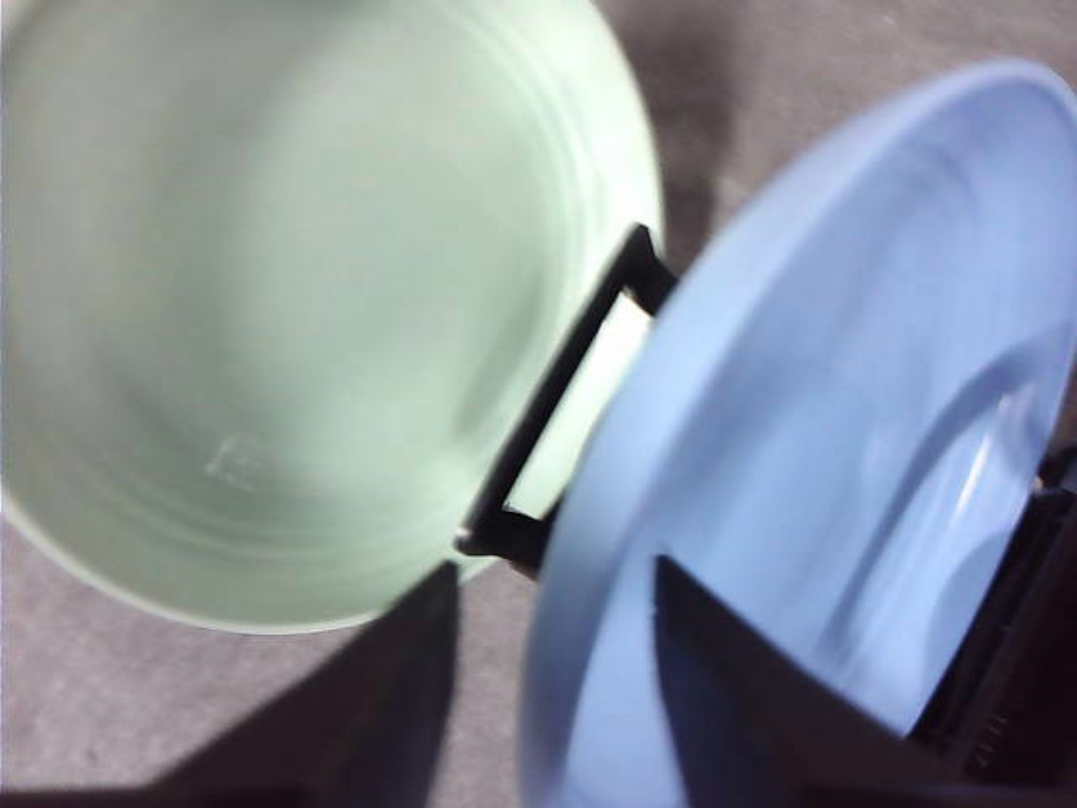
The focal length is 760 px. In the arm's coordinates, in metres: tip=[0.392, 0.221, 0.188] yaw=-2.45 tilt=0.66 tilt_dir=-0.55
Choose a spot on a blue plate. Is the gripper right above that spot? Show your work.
Blue plate: at (825, 430)
Going straight down, the gripper lands at: (558, 583)
Offset right in the picture ≈ 0.050 m
Offset up in the picture ≈ 0.037 m
Picture right, in the arm's axes = (cos(yaw), sin(yaw)) = (cos(-2.45), sin(-2.45)) = (-0.770, -0.638)
Picture up, in the arm's axes = (-sin(yaw), cos(yaw)) = (0.638, -0.770)
Move = offset right · picture right + offset up · picture up = 0.050 · (-0.770, -0.638) + 0.037 · (0.638, -0.770) = (-0.015, -0.060) m
New position = tip + move = (0.392, 0.221) + (-0.015, -0.060) = (0.377, 0.161) m
Length of the move = √((-0.015)² + (-0.060)²) = 0.062 m
Lined up (within 0.02 m)? 0.062 ≥ 0.02, so no
